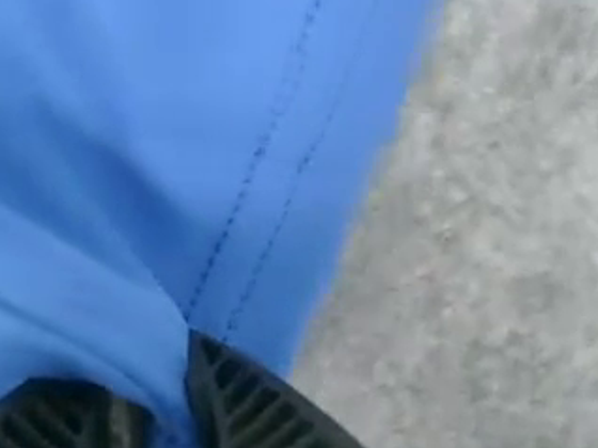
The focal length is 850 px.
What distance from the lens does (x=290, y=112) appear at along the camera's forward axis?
0.15 m

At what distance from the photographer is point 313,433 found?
0.343 feet

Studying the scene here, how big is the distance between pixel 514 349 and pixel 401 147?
4.9cm

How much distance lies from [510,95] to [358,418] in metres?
0.07

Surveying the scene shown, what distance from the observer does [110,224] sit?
142 mm

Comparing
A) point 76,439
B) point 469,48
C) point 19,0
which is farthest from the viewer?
point 469,48

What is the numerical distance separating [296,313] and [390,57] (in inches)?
1.90

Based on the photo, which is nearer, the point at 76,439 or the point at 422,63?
the point at 76,439

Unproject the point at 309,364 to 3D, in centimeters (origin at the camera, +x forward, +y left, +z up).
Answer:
(16.3, -0.2, -2.7)

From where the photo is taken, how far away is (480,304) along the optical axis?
0.555 ft

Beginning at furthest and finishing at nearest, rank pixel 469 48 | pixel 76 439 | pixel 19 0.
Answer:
pixel 469 48
pixel 19 0
pixel 76 439

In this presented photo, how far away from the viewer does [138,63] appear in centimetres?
13.9

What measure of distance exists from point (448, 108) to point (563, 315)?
0.05m

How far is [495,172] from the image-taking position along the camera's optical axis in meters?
0.16

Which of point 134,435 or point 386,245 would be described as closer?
point 134,435

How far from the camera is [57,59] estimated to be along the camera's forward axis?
0.448ft

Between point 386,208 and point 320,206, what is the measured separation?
0.01 m

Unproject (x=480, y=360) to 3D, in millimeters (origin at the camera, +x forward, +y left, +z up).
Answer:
(173, -36, -27)

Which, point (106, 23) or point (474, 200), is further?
point (474, 200)

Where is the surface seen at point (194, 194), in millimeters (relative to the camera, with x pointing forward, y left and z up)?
(145, 18, 5)

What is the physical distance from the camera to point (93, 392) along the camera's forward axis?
0.372 ft

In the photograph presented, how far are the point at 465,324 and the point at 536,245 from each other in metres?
0.02

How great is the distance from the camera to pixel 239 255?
14.8 cm
